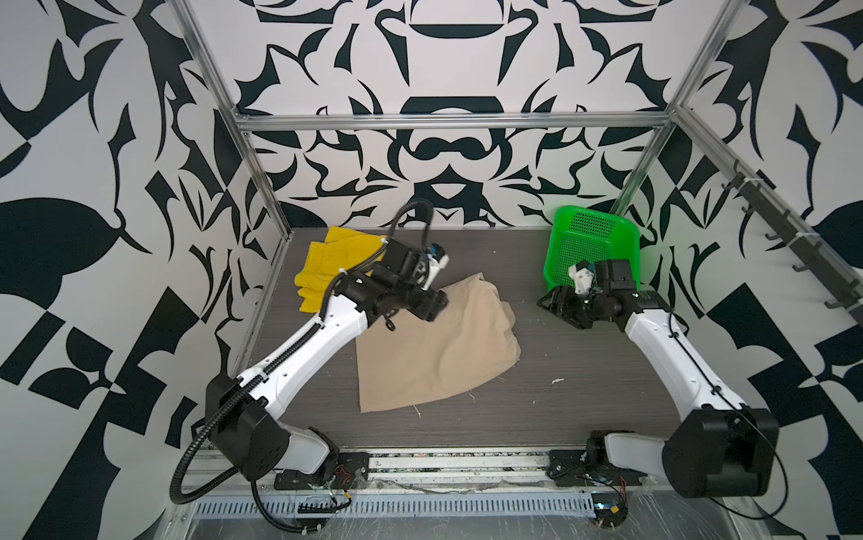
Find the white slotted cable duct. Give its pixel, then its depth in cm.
(475, 501), 72.1 cm
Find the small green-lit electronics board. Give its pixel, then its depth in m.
(611, 509), 0.715 m
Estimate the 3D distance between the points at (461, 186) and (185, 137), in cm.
76.9
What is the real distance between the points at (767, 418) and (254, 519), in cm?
88.4
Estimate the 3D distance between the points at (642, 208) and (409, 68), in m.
0.839
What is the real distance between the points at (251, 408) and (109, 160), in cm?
53.8
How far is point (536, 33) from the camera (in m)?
0.808
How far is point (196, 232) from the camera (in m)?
0.834
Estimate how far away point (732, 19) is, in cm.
76.6
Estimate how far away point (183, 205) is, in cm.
78.0
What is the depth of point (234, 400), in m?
0.398
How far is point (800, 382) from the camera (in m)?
0.626
